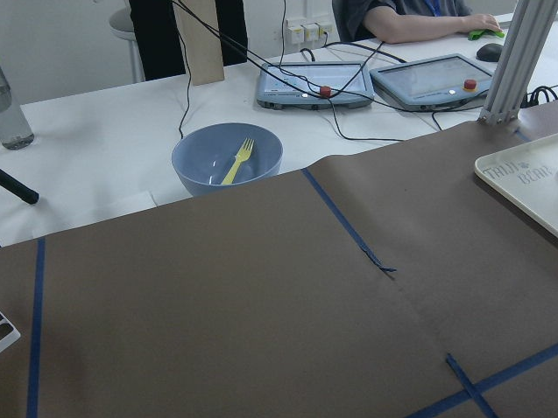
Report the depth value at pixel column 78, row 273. Around 51.3cm.
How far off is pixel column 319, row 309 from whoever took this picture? Around 46.6cm.
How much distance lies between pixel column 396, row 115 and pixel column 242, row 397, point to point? Straight line: 78.1cm.
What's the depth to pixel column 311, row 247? Depth: 53.7cm.
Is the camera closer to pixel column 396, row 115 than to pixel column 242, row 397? no
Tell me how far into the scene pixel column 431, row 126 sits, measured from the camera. 93.9cm, roughly.
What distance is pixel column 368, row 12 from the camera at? About 133.1cm from the camera.
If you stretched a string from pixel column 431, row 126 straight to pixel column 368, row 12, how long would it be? roughly 60.0cm
